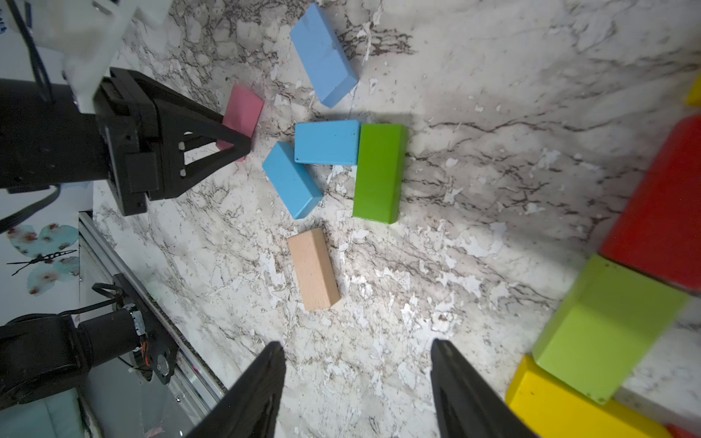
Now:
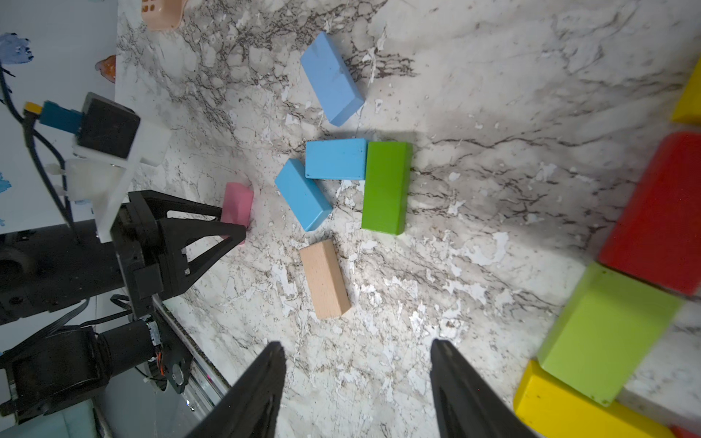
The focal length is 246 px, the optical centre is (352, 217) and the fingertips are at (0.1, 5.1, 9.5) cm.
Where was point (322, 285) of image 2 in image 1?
[310, 276]
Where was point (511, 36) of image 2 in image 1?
[517, 10]
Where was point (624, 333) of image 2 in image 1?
[624, 329]
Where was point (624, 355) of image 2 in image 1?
[622, 353]
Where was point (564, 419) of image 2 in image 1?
[558, 417]
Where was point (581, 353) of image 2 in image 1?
[579, 349]
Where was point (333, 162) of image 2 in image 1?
[324, 145]
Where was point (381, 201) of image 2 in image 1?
[374, 189]
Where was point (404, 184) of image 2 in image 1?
[398, 170]
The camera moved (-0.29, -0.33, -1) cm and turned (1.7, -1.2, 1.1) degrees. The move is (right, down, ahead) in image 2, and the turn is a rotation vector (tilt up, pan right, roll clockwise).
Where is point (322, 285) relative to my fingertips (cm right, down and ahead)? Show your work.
In image 1: (310, 276)
Lens distortion: small
Corrected for the turn = (310, 276) rotated by (-1.7, 1.2, -1.1) degrees = (316, 284)
Shift in x = 316 − 322 = -6 px, too small to triangulate
Depth by eye ≈ 21.1 cm
Right of the camera ≈ -2.6 cm
Down from the camera ≈ 5.5 cm
Offset = (right, down, depth) − fingertips = (-2.6, 5.5, 21.1) − (0.1, 5.1, 9.5) = (-2.7, 0.4, 11.6) cm
Would closing now pinch that exact spot? no
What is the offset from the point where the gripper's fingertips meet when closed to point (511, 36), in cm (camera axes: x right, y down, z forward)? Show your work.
In image 1: (517, 10)
Lens distortion: small
Corrected for the turn = (517, 10) rotated by (-1.7, 1.2, -1.1) degrees = (516, 16)
Shift in y = 16 − 36 = -20 px
Pixels from centre = 16 − 217 = -201 px
Depth = (focal length × move down − pixels from centre × move ahead) / shift = (246 × (-0.33) − (-201) × (-1)) / (-20) = (-81.18 − 201) / (-20) = -282.18 / (-20) = 14.1 cm
Right of the camera ≈ 9.1 cm
Down from the camera ≈ -9.7 cm
Offset = (right, down, depth) − fingertips = (9.1, -9.7, 14.1) − (0.1, 5.1, 9.5) = (9.0, -14.8, 4.6) cm
Would closing now pinch that exact spot? no
